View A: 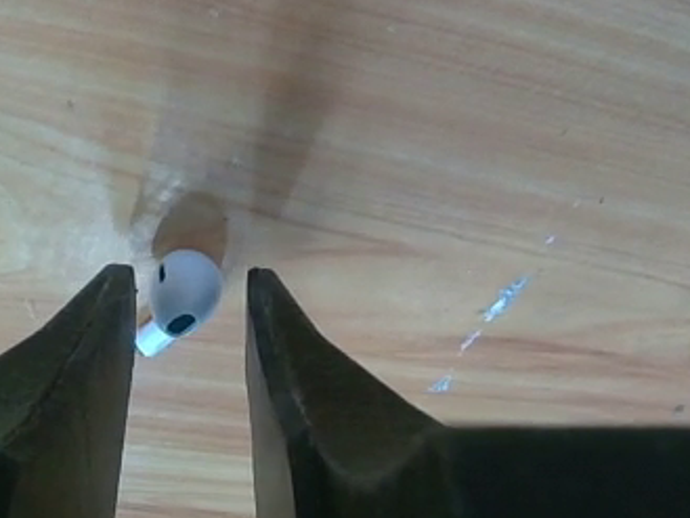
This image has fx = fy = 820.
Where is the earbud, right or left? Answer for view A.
left
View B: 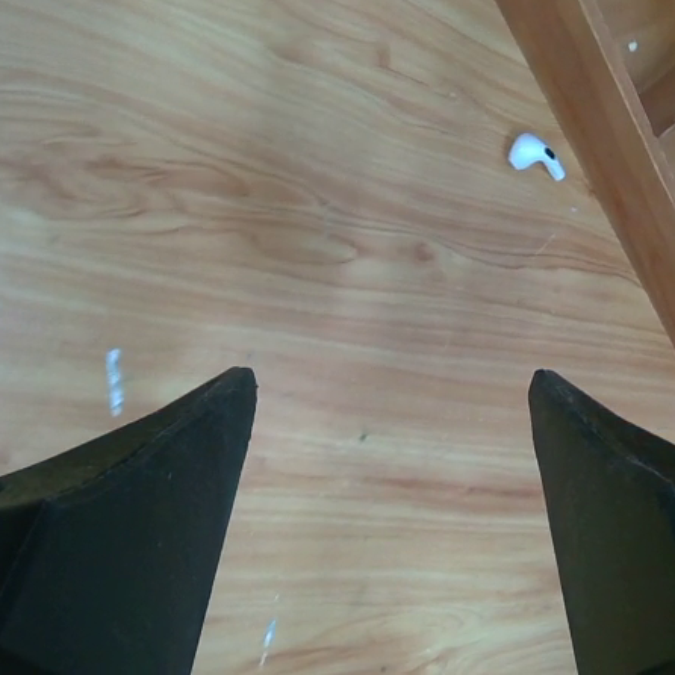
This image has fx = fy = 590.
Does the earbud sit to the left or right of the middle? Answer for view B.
right
